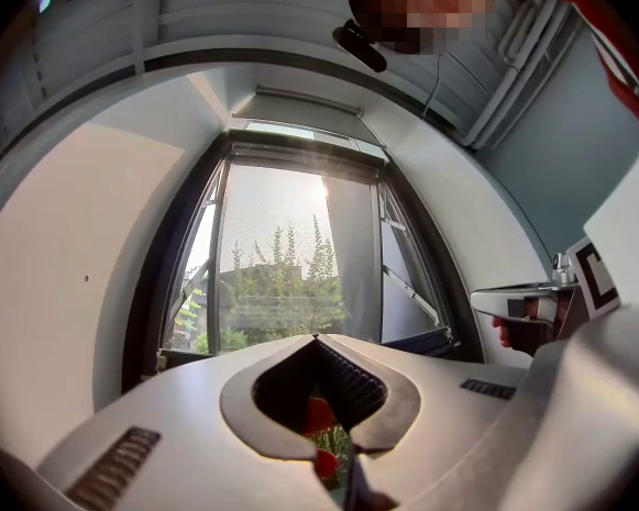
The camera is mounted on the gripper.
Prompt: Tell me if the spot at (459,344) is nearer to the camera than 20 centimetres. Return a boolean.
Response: False

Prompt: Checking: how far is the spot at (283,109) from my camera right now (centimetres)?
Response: 67.3

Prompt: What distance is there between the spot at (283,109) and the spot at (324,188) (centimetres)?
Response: 49.9

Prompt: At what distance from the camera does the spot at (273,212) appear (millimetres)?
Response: 627

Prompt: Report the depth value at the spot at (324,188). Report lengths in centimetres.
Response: 70.3

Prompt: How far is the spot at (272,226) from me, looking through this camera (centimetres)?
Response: 62.2

